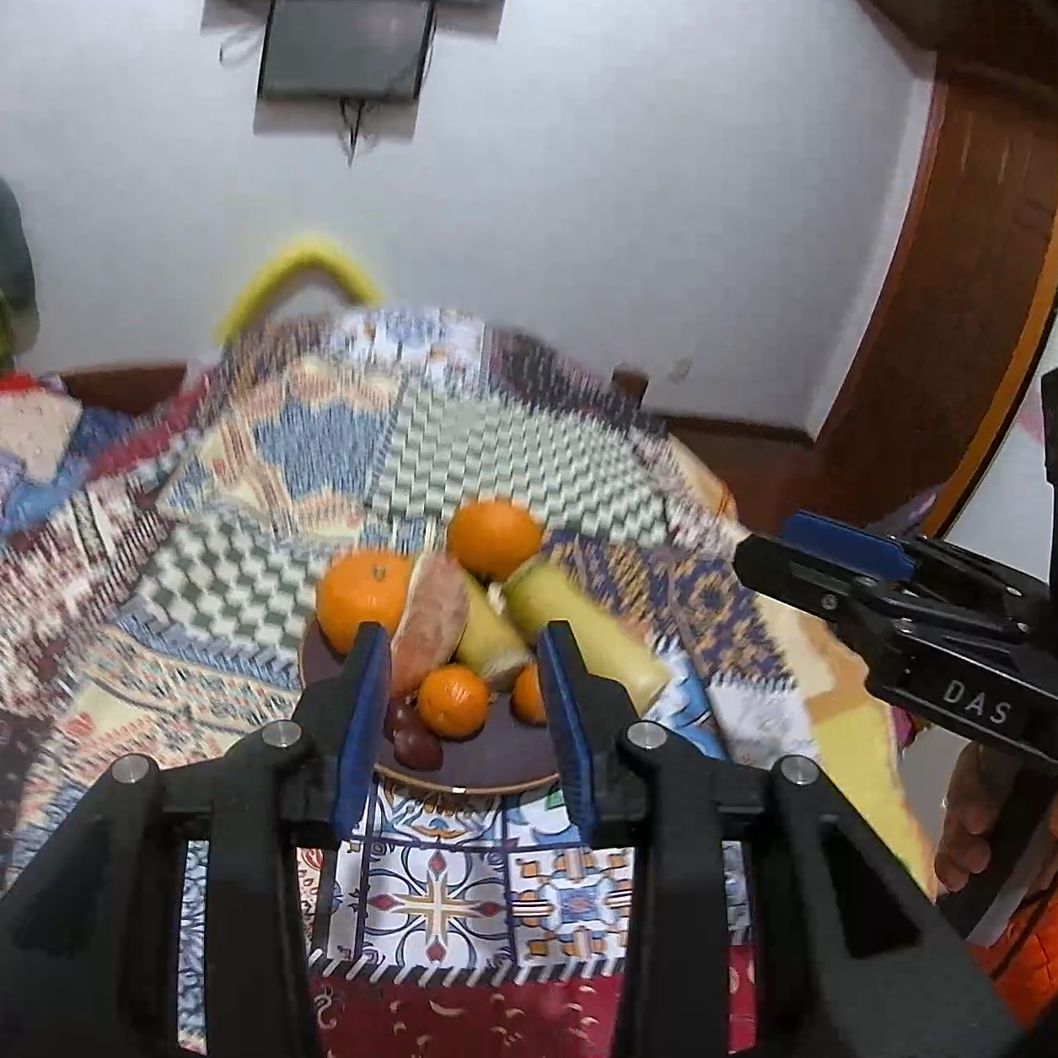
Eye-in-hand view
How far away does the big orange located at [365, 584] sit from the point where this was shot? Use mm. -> 272 mm
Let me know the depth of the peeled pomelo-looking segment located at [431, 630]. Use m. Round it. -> 0.26 m
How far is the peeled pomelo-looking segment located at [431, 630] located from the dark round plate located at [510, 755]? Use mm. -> 77 mm
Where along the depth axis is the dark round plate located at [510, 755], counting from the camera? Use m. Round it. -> 0.24 m
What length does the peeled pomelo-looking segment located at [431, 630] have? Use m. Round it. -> 0.07 m
